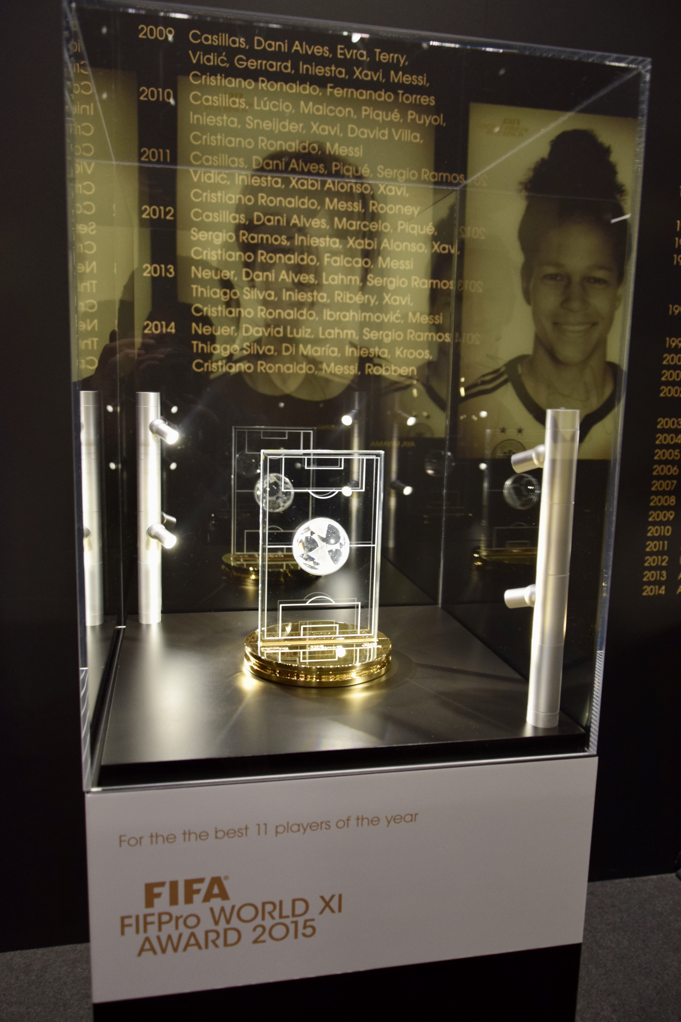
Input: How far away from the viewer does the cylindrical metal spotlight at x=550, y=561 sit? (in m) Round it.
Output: Around 1.1 m.
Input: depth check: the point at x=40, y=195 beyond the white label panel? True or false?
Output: True
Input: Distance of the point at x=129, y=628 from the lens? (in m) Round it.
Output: The depth is 1.4 m.
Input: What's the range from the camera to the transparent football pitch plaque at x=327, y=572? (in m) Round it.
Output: Roughly 1.3 m from the viewpoint.
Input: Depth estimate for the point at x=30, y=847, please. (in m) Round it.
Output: Maybe 1.4 m.
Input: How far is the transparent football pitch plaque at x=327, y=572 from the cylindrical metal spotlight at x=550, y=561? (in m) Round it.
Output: It's about 0.3 m.
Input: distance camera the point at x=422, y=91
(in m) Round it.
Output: About 1.2 m.
